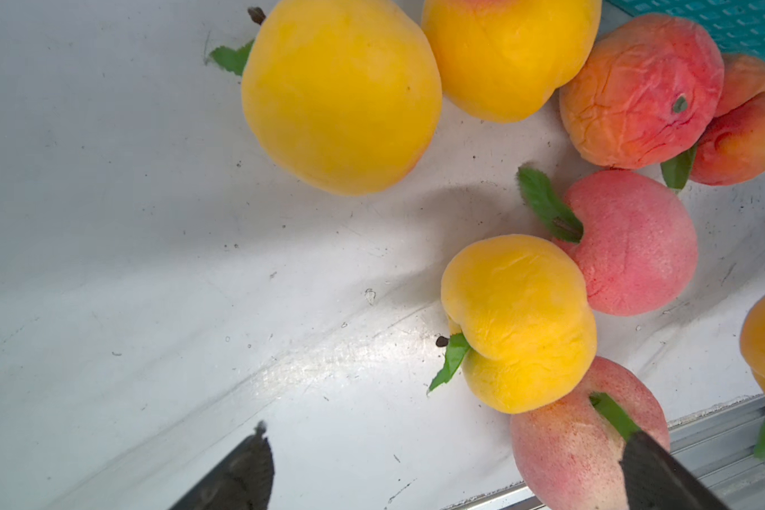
The sideways correction needed to align the end effector with the peach at (568, 444) is 2.5 in right.
The TCP must translate sideways to align with the green leaf at (550, 207), by 2.6 in right.
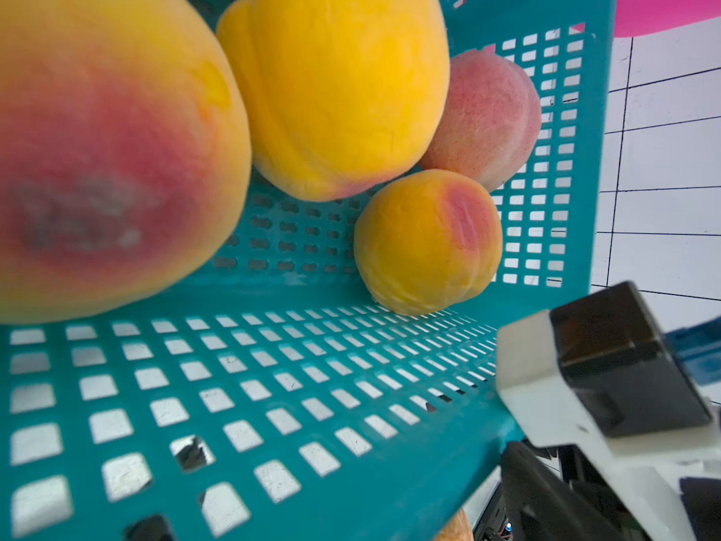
The sideways correction needed to align the end effector with the teal perforated plastic basket at (249, 416) is 0.9 in left.
The TCP must translate sideways to align with the round yellow toy peach at (2, 84), by 2.2 in left.
